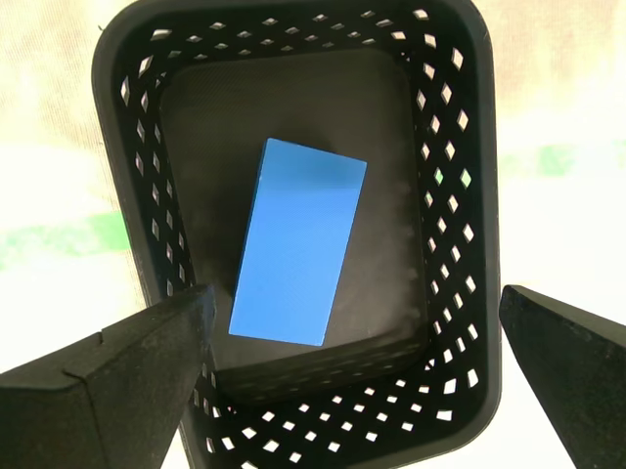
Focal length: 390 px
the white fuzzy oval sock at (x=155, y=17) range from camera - not in the image
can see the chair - no
